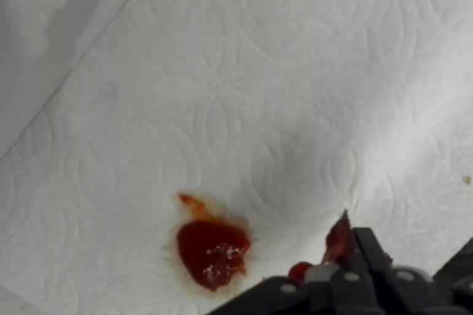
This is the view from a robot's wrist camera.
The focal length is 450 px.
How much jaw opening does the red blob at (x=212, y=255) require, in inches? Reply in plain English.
Measured across, the red blob at (x=212, y=255) comes to 1.4 in.
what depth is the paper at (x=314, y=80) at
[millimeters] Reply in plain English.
From the viewpoint of this photo, the paper at (x=314, y=80) is 190 mm away.
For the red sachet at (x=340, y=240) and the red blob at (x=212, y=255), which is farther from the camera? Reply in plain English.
Of the red sachet at (x=340, y=240) and the red blob at (x=212, y=255), the one sitting further away is the red blob.
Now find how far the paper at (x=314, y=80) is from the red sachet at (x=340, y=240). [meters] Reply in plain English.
The paper at (x=314, y=80) lies at a distance from the red sachet at (x=340, y=240) of about 0.075 m.
